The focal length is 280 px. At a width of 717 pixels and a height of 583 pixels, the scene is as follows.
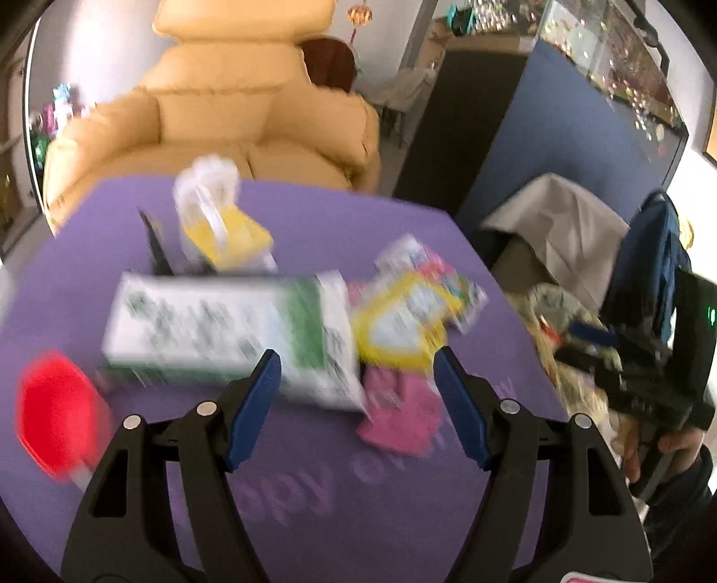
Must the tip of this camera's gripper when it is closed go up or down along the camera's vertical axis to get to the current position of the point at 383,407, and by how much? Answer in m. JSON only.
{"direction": "down", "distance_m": 0.030}

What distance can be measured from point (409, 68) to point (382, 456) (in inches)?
133.38

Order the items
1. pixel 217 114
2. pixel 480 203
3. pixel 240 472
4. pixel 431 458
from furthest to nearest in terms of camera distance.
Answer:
1. pixel 217 114
2. pixel 480 203
3. pixel 431 458
4. pixel 240 472

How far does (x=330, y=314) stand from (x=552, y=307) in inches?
15.41

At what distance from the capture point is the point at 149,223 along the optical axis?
15.5 cm

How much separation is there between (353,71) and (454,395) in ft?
6.972

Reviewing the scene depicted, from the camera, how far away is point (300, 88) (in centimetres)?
55.8

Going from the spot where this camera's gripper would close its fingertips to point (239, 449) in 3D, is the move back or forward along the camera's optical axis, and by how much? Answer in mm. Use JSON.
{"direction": "back", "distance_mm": 67}

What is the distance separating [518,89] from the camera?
1.142 ft

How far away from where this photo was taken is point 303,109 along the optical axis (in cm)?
48.6

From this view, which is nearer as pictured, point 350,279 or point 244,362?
point 244,362

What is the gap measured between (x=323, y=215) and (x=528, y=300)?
282 mm

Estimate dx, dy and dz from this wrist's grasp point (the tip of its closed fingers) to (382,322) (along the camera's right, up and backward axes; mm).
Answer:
(16, 13, -35)

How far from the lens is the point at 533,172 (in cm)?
48.1

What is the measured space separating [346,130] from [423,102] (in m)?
2.392

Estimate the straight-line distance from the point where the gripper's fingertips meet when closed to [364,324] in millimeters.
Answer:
40

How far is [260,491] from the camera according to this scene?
10.8cm

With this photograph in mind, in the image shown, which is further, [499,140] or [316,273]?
[499,140]

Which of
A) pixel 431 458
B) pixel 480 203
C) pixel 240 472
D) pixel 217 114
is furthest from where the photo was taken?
pixel 217 114

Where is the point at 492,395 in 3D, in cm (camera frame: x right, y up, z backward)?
(4.6, -3.6, -7.9)

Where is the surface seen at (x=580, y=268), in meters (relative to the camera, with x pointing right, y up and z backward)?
(0.421, 0.034, -0.386)

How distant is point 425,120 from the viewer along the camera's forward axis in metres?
0.759

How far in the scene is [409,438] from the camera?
0.136 metres

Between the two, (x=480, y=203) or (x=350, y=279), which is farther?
(x=480, y=203)

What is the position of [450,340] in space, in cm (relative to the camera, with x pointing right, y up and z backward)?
(8.2, -4.7, -22.6)

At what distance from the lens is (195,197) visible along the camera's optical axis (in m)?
0.168
